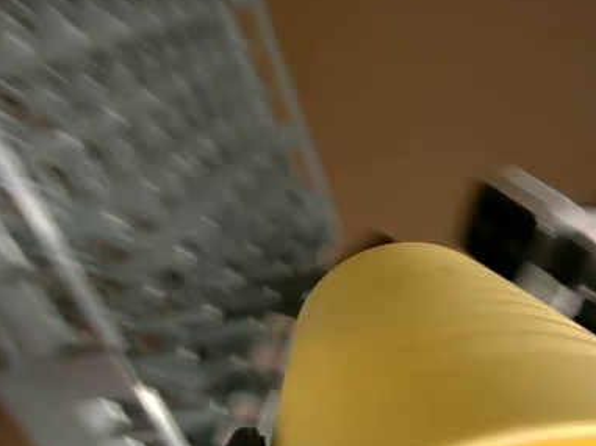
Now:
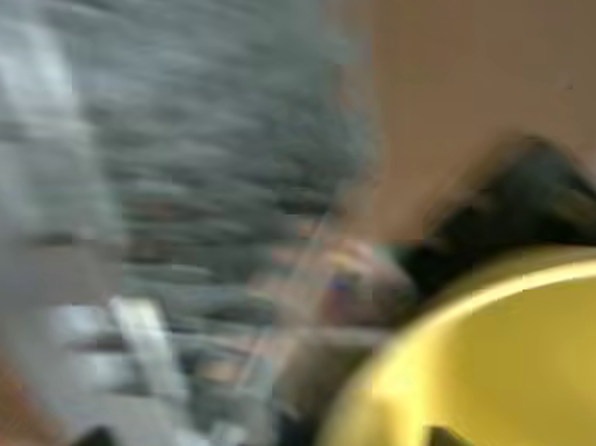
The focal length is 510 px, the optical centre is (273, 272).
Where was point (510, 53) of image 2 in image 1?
[450, 118]
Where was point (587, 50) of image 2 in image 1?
[514, 106]
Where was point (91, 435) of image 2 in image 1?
on the gripper
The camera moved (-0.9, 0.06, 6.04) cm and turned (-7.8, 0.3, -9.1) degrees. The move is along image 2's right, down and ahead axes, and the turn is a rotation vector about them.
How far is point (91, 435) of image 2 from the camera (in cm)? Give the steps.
Same point in image 1: it moves with the camera, so can't triangulate
Estimated depth ~ 8.6 cm
